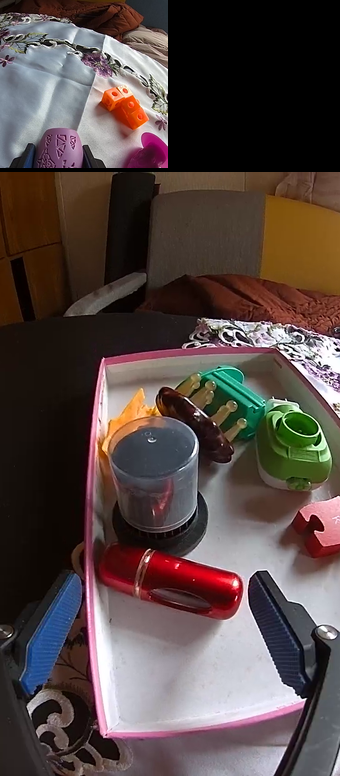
Ranking the orange linked cubes seen at <126, 107> and the embroidered tablecloth seen at <17, 97> by depth, the farther comes out as the orange linked cubes.
In the comparison between the spot at pixel <129, 36> and the spot at pixel <150, 150>, the closer to the camera is the spot at pixel <150, 150>.
Along the optical axis, the spot at pixel <109, 19> is offset behind the spot at pixel <18, 102> by 14.3 inches.
The spot at pixel <32, 157> sits 3.4 inches from the camera.
Between the spot at pixel <152, 152> and the spot at pixel <128, 137>, the one more in the foreground is the spot at pixel <152, 152>.
